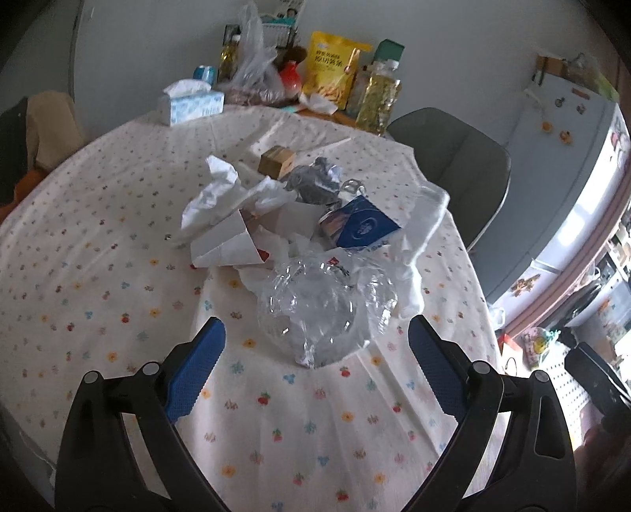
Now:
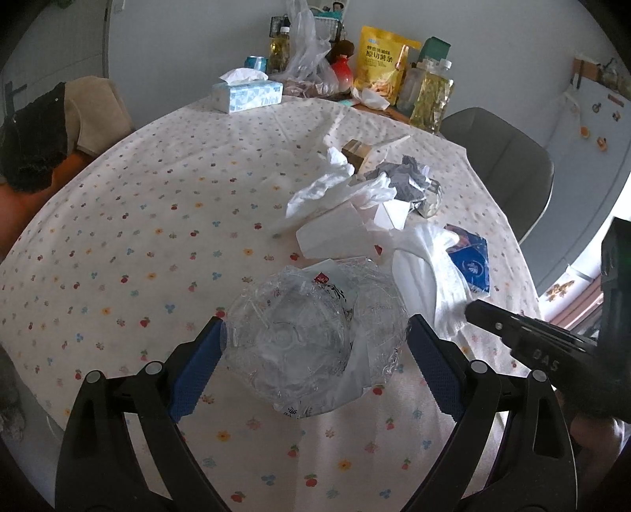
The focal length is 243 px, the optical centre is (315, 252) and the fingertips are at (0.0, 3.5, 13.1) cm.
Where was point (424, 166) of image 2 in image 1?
[335, 166]
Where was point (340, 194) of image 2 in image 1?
[232, 202]
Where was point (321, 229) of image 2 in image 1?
[211, 238]
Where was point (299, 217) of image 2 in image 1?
[195, 227]
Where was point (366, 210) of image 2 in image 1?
[263, 216]
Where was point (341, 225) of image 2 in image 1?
[227, 233]
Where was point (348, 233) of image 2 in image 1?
[232, 241]
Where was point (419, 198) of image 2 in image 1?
[332, 200]
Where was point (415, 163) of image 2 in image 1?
[325, 164]
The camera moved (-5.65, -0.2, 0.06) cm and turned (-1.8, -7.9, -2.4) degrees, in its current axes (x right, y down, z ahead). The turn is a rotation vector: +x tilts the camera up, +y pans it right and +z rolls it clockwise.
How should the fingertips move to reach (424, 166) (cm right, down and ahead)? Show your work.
Same point in image 1: (335, 166)
Lens distortion: too large to triangulate
Estimated depth ≈ 21.0 cm
Right of the camera ≈ 10.6 cm
Down from the camera ≈ -8.4 cm
Offset = (right, down, depth) − fingertips = (10.6, -8.4, 21.0) − (0.0, 3.5, 13.1) = (10.6, -11.9, 7.9) cm
Between the fingers? no
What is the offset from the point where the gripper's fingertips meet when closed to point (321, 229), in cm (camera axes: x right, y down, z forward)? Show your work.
Same point in image 1: (211, 238)
Lens distortion: too large to triangulate
Estimated depth ≈ 17.4 cm
Right of the camera = (x − centre x) × depth / focal length = (321 − 315) × 17.4 / 243 = 0.4 cm
Down from the camera = (y − centre y) × depth / focal length = (229 − 252) × 17.4 / 243 = -1.6 cm
Offset = (right, down, depth) − fingertips = (0.4, -1.6, 17.4) − (0.0, 3.5, 13.1) = (0.4, -5.1, 4.3) cm
Between the fingers? no
